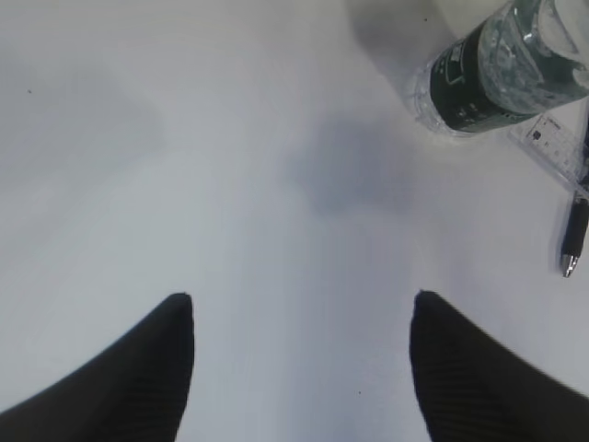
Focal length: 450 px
[request] what's the real distance pixel <47, 291> to pixel <338, 19>
Round it.
[reply] About 25 centimeters
[request] what's the real distance pixel <80, 155> to pixel <480, 354>
Round it.
[reply] About 26 centimeters
[request] what's the real distance pixel <479, 337> to pixel <11, 262>
Round it.
[reply] About 27 centimeters
[request] distance from camera to pixel <338, 19>? Round it.
[reply] About 31 centimeters
[request] Which of the two, pixel <299, 363> or pixel <480, 354>, is further from the camera?
[reply] Pixel <299, 363>
[request] Tell me if pixel <479, 337> is farther away than pixel <47, 291>. Answer yes or no.
[reply] No
[request] What's the depth to pixel <11, 262>? Round it.
[reply] About 27 centimeters
[request] What's the range from the camera to pixel <80, 155>? Round it.
[reply] About 28 centimeters
